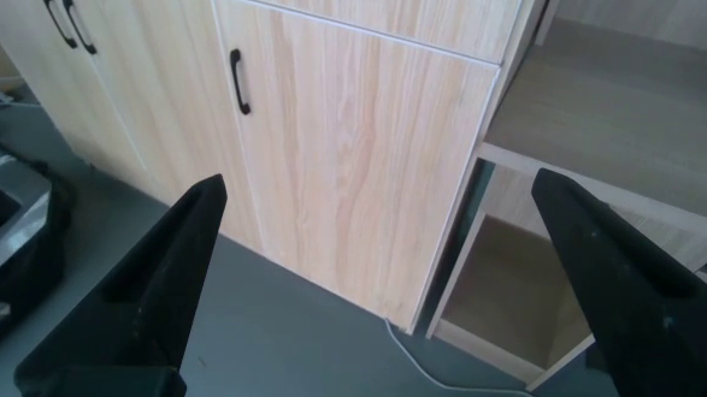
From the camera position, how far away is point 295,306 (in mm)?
1059

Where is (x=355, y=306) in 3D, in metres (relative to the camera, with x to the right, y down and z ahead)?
(0.006, 0.296, 1.069)

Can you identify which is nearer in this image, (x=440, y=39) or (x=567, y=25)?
(x=440, y=39)

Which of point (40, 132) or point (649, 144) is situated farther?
point (40, 132)

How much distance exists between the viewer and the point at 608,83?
635mm

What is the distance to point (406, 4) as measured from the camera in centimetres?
46.1

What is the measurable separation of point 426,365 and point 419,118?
2.270 feet

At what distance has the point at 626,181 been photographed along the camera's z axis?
0.502 meters

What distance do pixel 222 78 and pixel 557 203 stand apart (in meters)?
0.661

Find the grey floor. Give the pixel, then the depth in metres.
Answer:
(293, 339), 1.005 metres

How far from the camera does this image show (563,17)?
766mm

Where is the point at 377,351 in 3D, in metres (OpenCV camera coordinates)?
(0.061, 0.393, 1.000)

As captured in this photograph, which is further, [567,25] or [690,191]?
[567,25]

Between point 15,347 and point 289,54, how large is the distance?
104.2cm

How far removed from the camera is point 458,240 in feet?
2.642

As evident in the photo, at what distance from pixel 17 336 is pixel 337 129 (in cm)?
102.3

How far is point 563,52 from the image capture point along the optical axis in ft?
2.260

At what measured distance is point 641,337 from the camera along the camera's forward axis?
0.272 ft

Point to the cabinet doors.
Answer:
(341,147)
